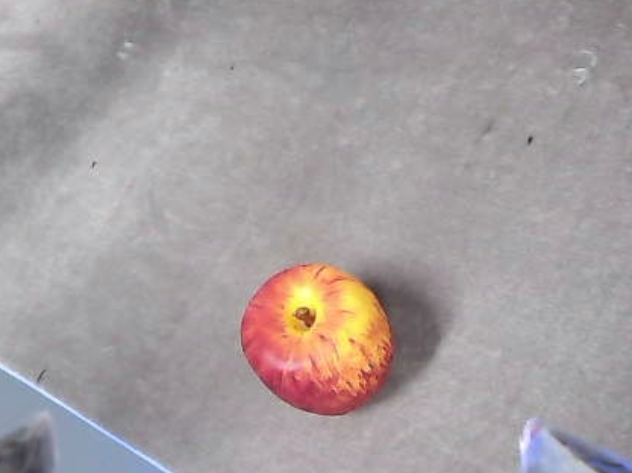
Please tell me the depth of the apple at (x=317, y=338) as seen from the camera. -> 313 mm or so.
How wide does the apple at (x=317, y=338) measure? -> I'd put it at 76 mm.
